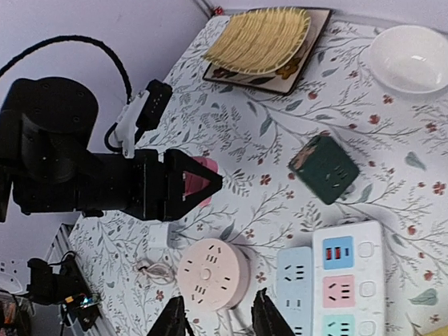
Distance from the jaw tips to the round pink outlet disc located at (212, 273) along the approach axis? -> roughly 7.3 in
